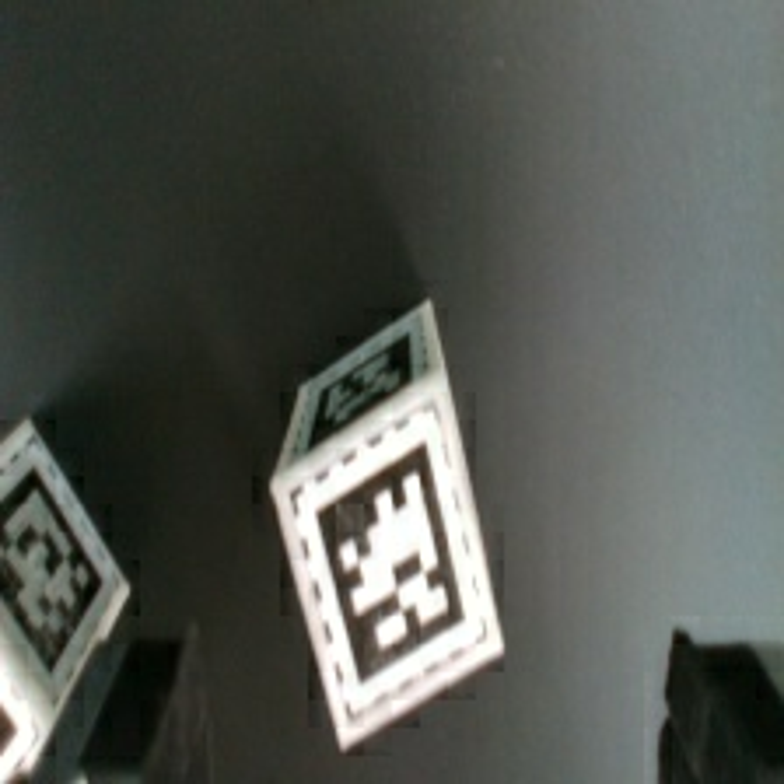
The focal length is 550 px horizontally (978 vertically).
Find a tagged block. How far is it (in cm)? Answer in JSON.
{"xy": [372, 484], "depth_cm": 9.1}
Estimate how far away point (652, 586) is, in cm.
12.8
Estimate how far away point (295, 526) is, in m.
0.092
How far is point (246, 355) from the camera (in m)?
0.119
